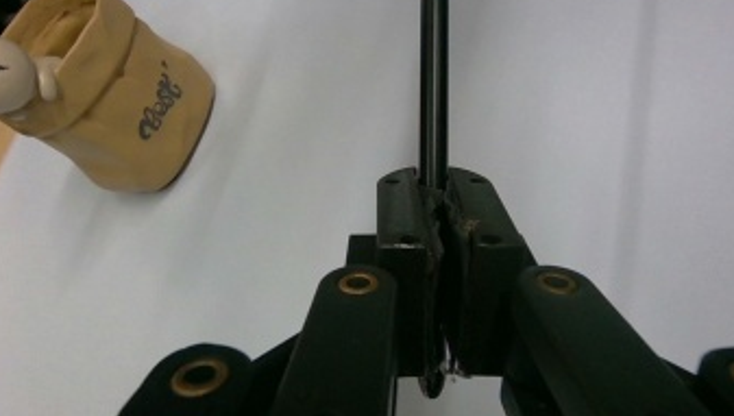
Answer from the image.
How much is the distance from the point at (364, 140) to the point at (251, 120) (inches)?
About 2.8 inches, straight-line.

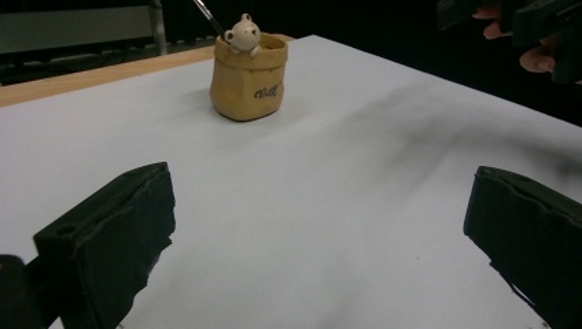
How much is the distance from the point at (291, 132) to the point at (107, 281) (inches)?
About 10.8 inches, straight-line.

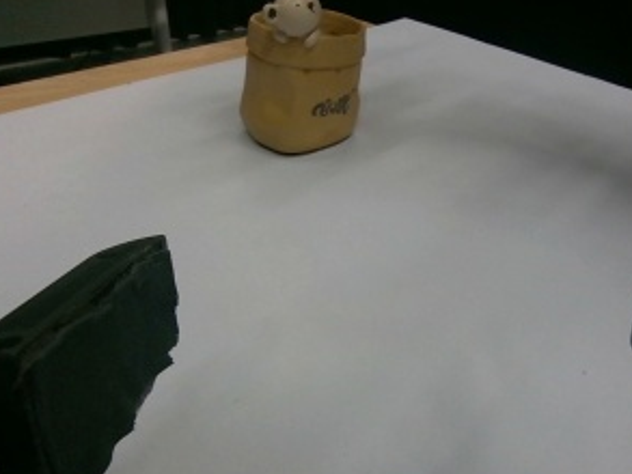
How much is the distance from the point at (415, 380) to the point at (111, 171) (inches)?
About 8.6 inches, straight-line.

